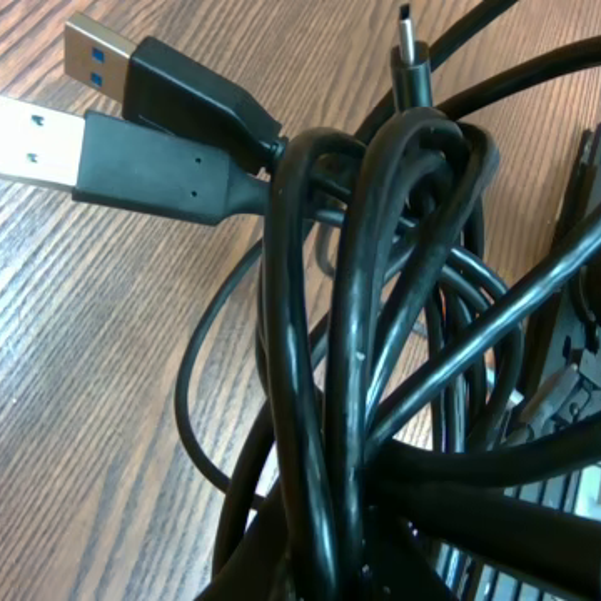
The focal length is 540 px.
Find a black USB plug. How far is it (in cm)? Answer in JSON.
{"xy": [129, 167], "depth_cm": 8.8}
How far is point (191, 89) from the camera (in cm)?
9.3
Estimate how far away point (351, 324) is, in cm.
7.5
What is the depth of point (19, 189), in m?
0.23
